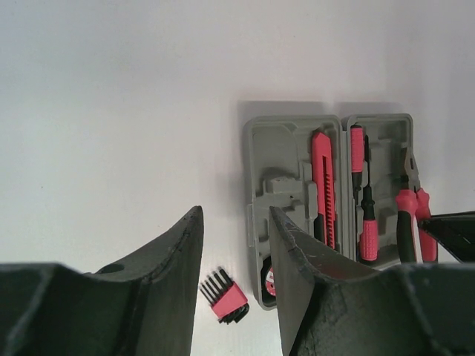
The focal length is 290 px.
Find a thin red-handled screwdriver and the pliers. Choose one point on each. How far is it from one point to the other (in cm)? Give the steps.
Thin red-handled screwdriver: pixel (368, 239), depth ≈ 36.3 cm
Pliers: pixel (413, 198), depth ≈ 34.6 cm
Offset across the image ≈ 7.0 cm
Depth offset = 36.3 - 34.6 = 1.7 cm
Total distance = sqrt(offset across the image^2 + depth offset^2) = sqrt(7.0^2 + 1.7^2) = 7.2 cm
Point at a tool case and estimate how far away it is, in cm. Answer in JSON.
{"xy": [277, 141], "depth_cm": 31.3}
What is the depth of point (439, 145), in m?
0.453
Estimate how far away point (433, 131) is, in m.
0.443
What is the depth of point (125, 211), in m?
0.254
